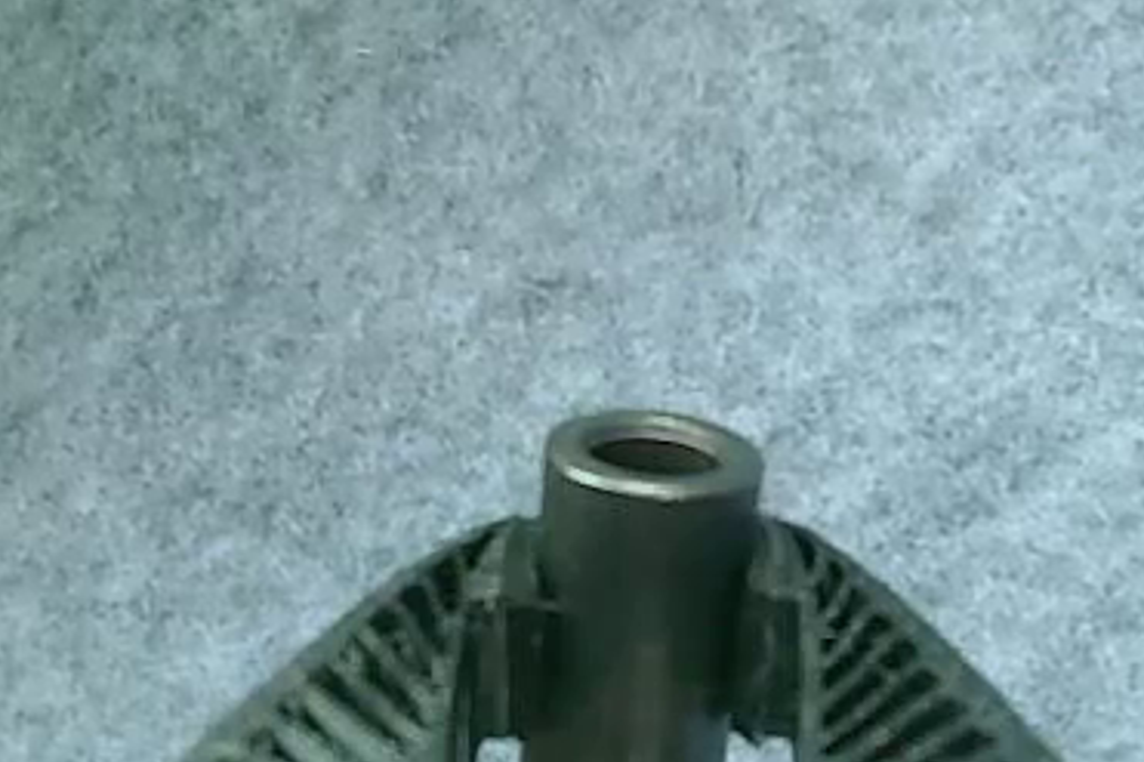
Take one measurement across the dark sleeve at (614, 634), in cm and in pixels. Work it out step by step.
True span ≈ 1.8 cm
Opposite edges: (533, 623), (740, 653)
Span in pixels = √((740 - 533)² + (653 - 623)²) = 209 px
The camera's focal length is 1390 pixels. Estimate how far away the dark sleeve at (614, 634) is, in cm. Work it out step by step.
Distance from the camera = focal length · true span / span in pixels = 1390 · 1.8 / 209 = 12.0 cm
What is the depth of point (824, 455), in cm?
19.3
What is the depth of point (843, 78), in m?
0.208
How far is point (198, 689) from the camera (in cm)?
21.0
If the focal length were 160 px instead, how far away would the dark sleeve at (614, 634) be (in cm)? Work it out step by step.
Distance from the camera = focal length · true span / span in pixels = 160 · 1.8 / 209 = 1.4 cm
